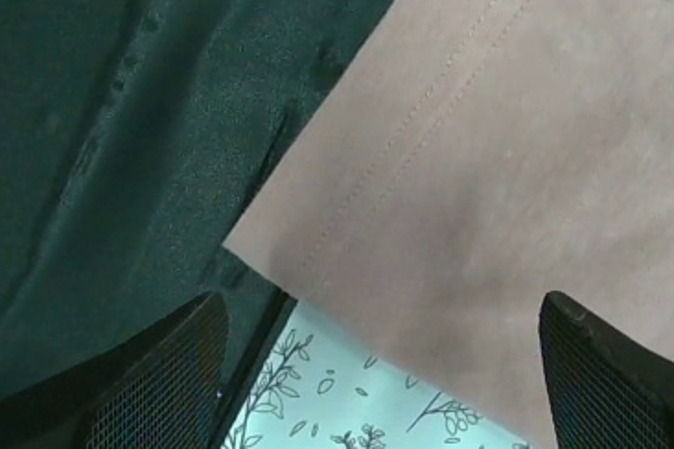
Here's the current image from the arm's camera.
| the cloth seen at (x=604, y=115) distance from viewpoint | 17.9 cm |
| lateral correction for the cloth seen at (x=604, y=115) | right: 5.5 cm |
